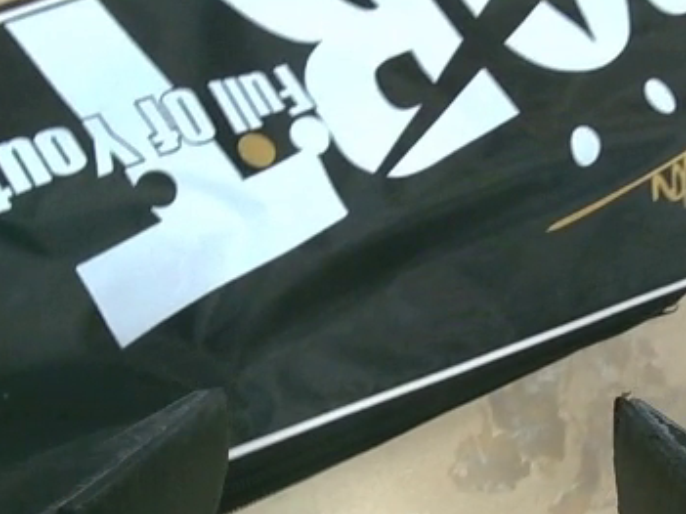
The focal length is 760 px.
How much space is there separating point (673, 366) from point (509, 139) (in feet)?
0.482

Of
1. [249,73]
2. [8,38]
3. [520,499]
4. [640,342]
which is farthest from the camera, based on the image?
[640,342]

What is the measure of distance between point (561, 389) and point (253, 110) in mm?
171

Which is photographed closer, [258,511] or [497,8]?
[258,511]

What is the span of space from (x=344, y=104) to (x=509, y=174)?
2.70 inches

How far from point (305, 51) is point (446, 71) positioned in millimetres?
54

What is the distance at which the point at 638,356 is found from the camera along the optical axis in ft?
1.097

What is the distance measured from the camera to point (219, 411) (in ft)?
0.481

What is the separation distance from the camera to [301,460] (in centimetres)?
24.9

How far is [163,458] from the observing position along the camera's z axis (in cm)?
11.8

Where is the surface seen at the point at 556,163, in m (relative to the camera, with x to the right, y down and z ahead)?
(0.083, -0.037, 0.291)

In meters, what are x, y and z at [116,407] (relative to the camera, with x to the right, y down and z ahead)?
(-0.059, 0.040, 0.209)

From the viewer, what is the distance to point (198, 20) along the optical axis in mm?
249

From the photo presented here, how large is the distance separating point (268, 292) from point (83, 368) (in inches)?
2.28

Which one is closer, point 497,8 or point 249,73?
point 249,73

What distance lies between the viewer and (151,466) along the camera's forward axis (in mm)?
114

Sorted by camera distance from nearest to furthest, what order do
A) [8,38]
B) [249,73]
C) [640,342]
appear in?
[8,38] < [249,73] < [640,342]

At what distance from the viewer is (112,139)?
0.736 ft

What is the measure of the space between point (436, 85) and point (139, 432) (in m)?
0.190

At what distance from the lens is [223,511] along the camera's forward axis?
24.2cm

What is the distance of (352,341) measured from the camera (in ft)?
0.840

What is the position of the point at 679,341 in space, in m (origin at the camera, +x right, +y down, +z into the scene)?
(0.162, 0.040, 0.348)

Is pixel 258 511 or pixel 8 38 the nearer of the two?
pixel 8 38
